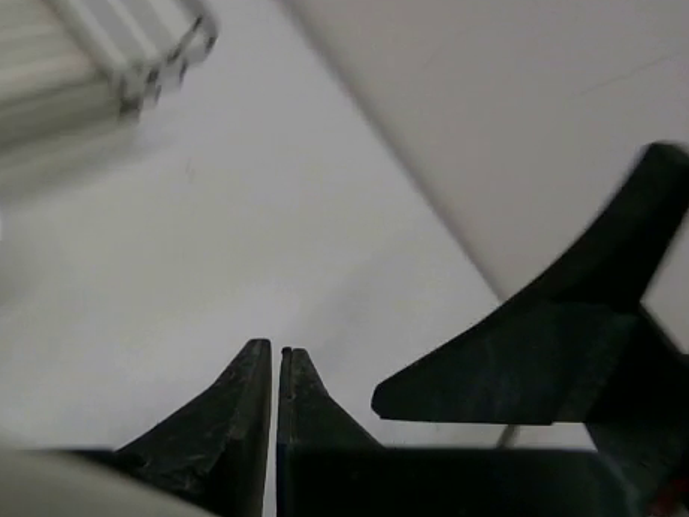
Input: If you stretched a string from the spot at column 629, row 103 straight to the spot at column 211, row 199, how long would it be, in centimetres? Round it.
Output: About 41cm.
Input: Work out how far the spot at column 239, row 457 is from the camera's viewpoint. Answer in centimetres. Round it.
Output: About 8cm.
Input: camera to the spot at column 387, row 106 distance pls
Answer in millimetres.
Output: About 740mm.
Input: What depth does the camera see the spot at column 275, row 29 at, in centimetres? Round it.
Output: About 70cm.
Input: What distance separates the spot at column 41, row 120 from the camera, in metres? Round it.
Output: About 0.40m.
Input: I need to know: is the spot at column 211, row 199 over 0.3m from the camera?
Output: Yes.
